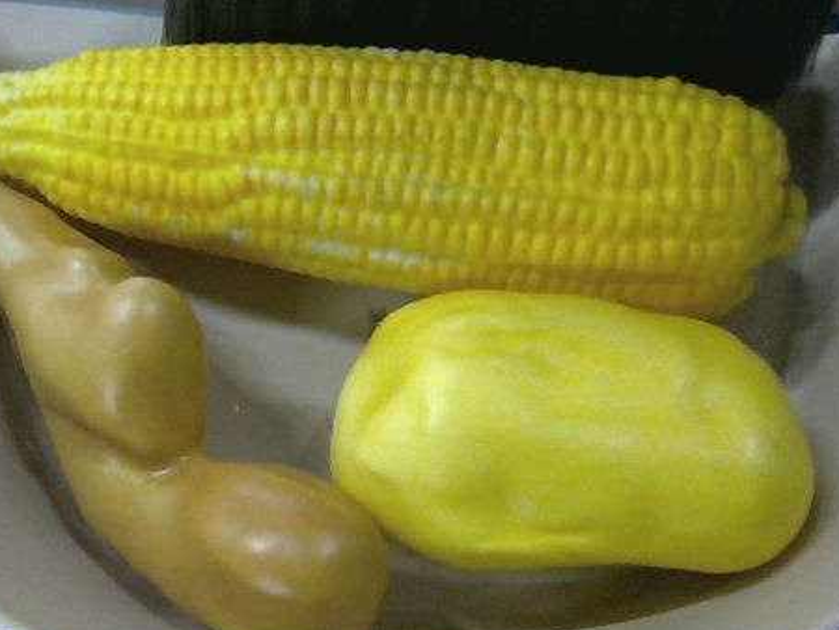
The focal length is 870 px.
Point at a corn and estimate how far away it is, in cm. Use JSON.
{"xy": [409, 172], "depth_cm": 17.1}
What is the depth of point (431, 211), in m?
0.172
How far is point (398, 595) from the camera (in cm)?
19.0
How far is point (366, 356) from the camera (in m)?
0.170
